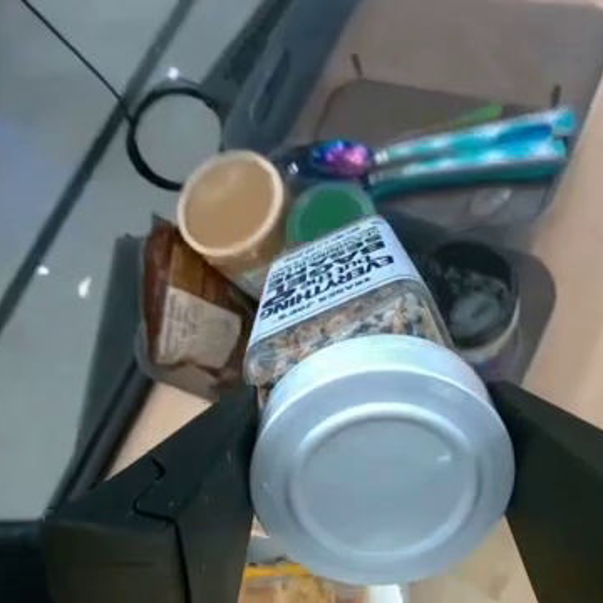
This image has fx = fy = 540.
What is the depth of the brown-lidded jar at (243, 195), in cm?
27.7
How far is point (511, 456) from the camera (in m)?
0.087
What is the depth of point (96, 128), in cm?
169.5
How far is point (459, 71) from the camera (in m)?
0.358
